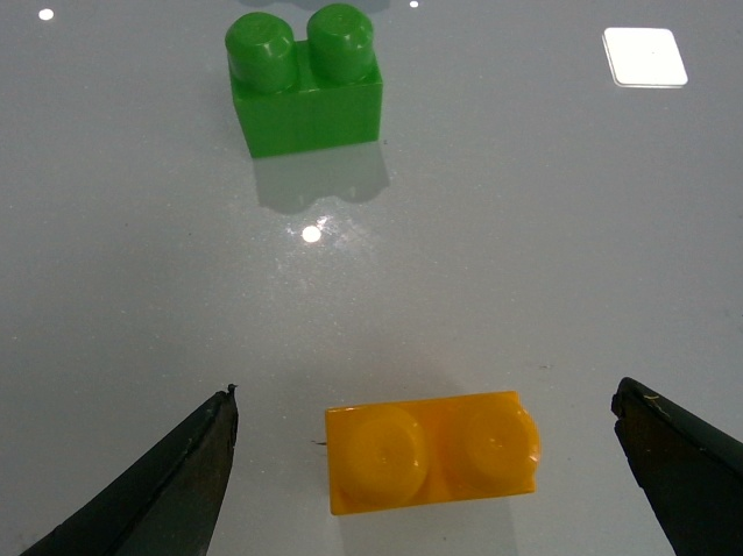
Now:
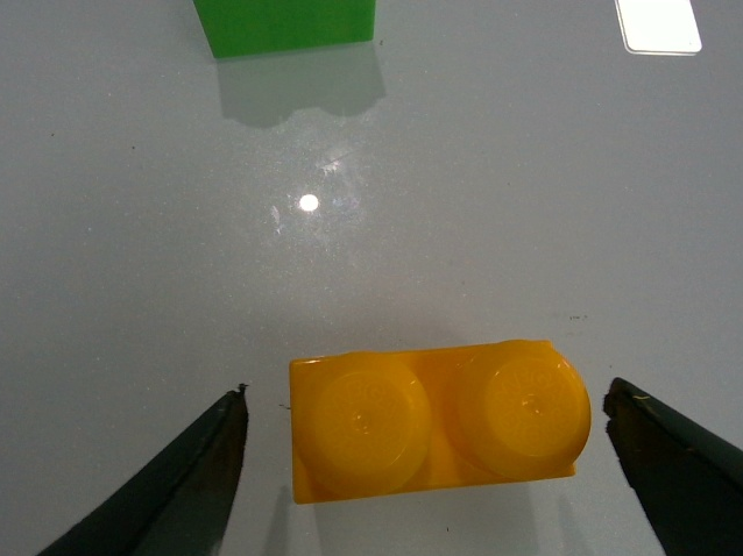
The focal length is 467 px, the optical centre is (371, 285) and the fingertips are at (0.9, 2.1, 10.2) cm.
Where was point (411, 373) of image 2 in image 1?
[414, 419]
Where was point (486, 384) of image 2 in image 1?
[466, 426]
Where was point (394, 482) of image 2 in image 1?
[403, 497]
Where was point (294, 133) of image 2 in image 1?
[314, 217]
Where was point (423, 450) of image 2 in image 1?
[423, 474]
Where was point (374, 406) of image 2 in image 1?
[389, 443]
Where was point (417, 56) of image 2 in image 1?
[415, 151]
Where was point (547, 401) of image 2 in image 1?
[508, 439]
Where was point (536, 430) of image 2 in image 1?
[500, 459]
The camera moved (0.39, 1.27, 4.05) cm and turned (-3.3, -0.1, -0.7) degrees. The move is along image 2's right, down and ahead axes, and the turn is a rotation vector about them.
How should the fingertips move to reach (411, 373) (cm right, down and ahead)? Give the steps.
In image 1: (414, 419)
Lens distortion: small
Corrected for the turn = (414, 419) rotated by (3.3, 0.1, 0.7) degrees = (413, 391)
Disparity in y = 391 - 373 = 18 px
Pixels from centre = 391 - 285 = 106 px
Depth = (focal length × move down - pixels from centre × move ahead) / disparity = (467 × 1.27 - 106 × 4.05) / 18 = (593.09 - 429.3) / 18 = 163.79 / 18 = 9.1 cm
Right of the camera = (x - centre x) × depth / focal length = (411 - 371) × 9.1 / 467 = 0.8 cm
Down from the camera = (y - centre y) × depth / focal length = (373 - 285) × 9.1 / 467 = 1.7 cm
From the fingertips = (right, down, depth) - fingertips = (0.8, 1.7, 9.1) - (0.9, 2.1, 10.2) = (-0.1, -0.4, -1.1) cm
Between the fingers? yes
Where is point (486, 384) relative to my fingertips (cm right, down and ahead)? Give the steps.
In image 1: (466, 426)
Lens distortion: small
Corrected for the turn = (466, 426) rotated by (3.3, 0.1, 0.7) degrees = (464, 398)
Disparity in x = 464 - 486 = -22 px
Pixels from centre = 464 - 371 = 93 px
Depth = (focal length × move right - pixels from centre × move ahead) / disparity = (467 × 0.39 - 93 × 4.05) / (-22) = (182.13 - 376.65) / (-22) = -194.52 / (-22) = 8.8 cm
Right of the camera = (x - centre x) × depth / focal length = (486 - 371) × 8.8 / 467 = 2.2 cm
Down from the camera = (y - centre y) × depth / focal length = (384 - 285) × 8.8 / 467 = 1.9 cm
From the fingertips = (right, down, depth) - fingertips = (2.2, 1.9, 8.8) - (0.9, 2.1, 10.2) = (1.3, -0.2, -1.4) cm
Between the fingers? yes
